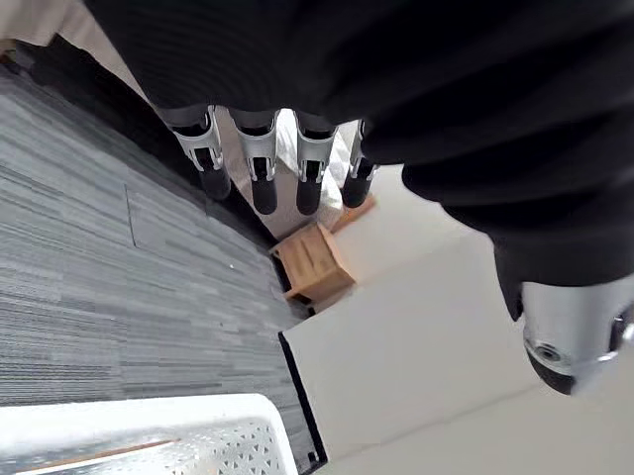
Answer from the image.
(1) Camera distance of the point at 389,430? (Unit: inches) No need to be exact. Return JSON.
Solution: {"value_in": 47}
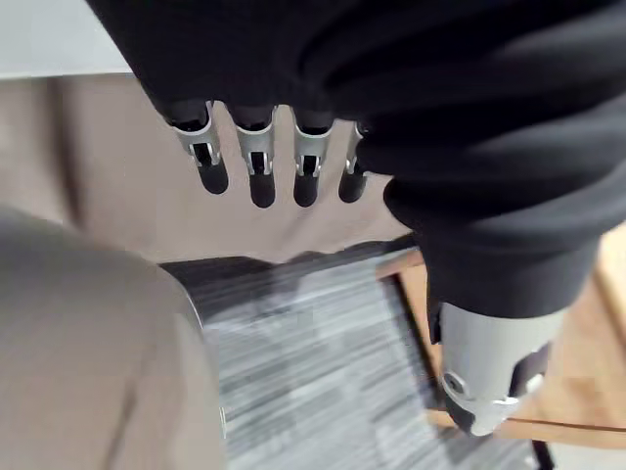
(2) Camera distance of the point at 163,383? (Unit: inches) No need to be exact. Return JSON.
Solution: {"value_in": 6}
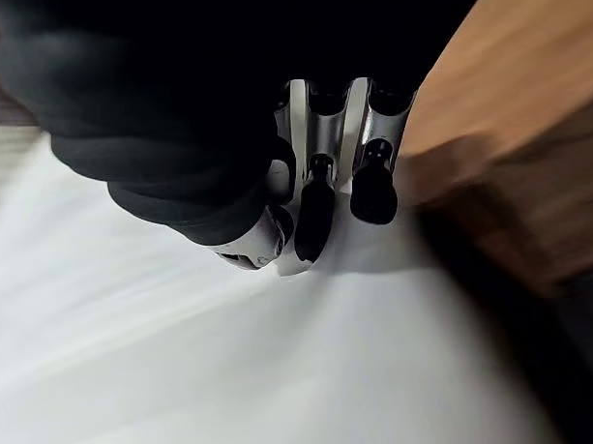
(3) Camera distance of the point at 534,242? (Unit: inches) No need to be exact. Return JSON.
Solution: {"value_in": 9}
